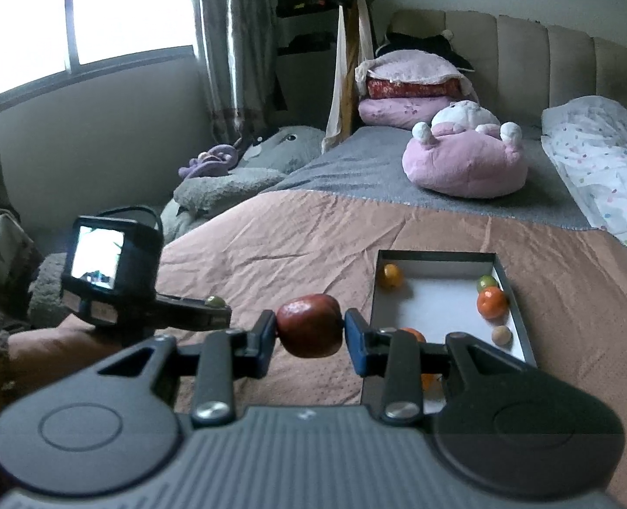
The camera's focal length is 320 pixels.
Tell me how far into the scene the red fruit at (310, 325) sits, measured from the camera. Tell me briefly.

Maybe 13.6 cm.

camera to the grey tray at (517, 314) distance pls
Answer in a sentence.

The grey tray at (517, 314) sits about 32.6 cm away.

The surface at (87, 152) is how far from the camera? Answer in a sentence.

It's 103.9 cm away.

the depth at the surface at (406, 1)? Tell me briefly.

152.0 cm.

